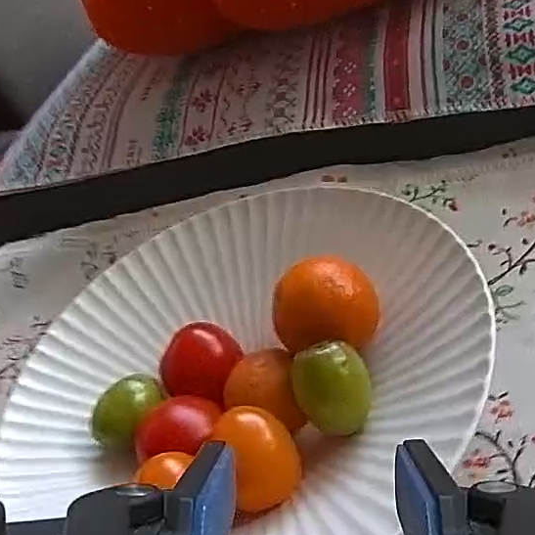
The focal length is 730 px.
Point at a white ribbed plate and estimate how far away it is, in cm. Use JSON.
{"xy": [216, 265], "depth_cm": 35.0}
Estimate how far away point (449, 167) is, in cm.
37.6
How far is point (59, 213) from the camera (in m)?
0.479
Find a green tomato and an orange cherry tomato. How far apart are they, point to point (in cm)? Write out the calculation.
Green tomato: pixel (330, 380), depth: about 25.7 cm
Orange cherry tomato: pixel (265, 446), depth: about 25.0 cm
Offset in the image plane: about 3.2 cm
Depth offset = 25.7 - 25.0 = 0.7 cm
Straight-line distance = sqrt(offset in the image plane^2 + depth offset^2) = sqrt(3.2^2 + 0.7^2) = 3.3 cm
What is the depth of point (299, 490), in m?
0.261
